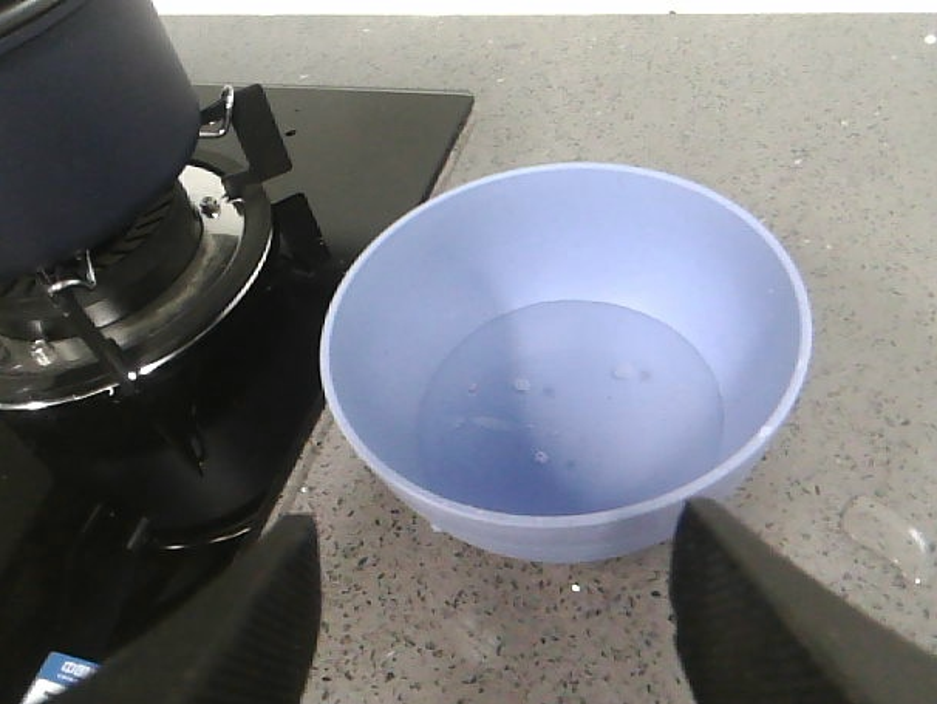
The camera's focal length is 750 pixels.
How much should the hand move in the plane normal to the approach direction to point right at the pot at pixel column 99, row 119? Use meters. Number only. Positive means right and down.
-0.143, -0.054
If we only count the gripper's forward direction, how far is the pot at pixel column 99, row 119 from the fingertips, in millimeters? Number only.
193
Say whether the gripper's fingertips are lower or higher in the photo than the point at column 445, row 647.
higher
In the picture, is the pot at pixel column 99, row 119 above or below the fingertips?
above
